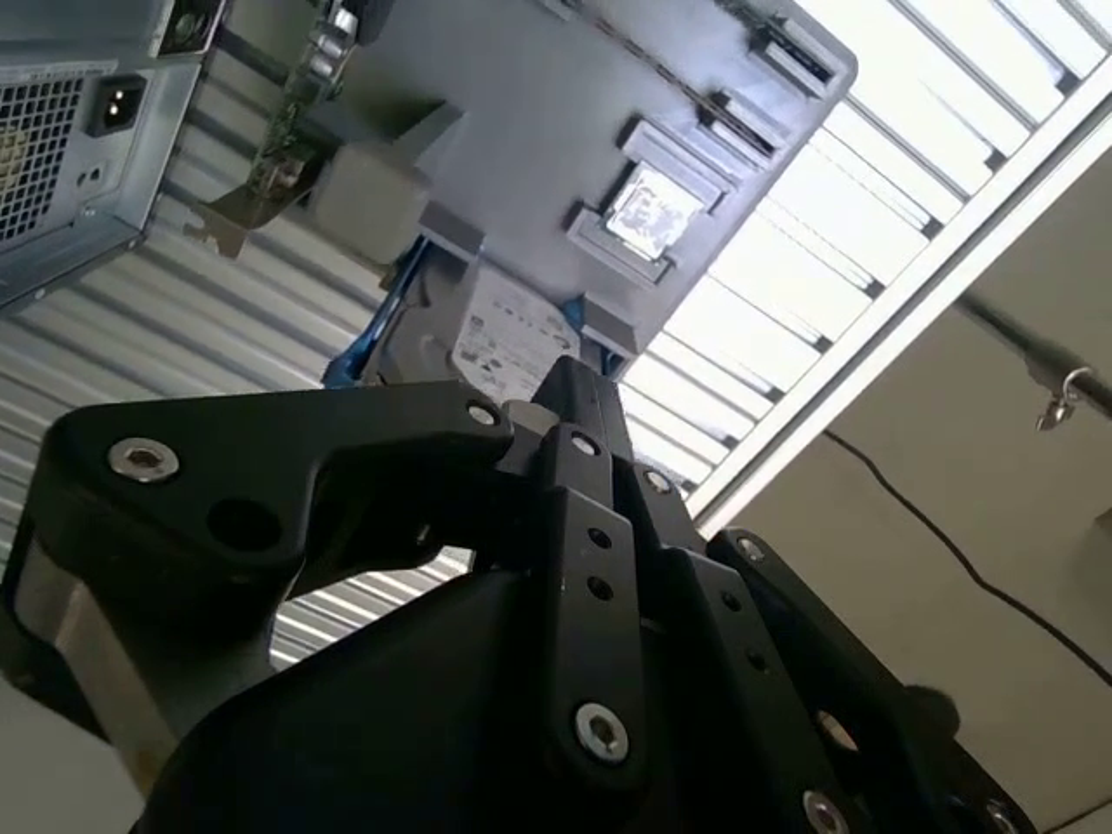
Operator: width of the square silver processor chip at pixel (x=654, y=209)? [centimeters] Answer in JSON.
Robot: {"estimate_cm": 3.6}
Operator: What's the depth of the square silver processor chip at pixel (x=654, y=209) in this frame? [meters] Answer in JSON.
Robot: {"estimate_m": 0.328}
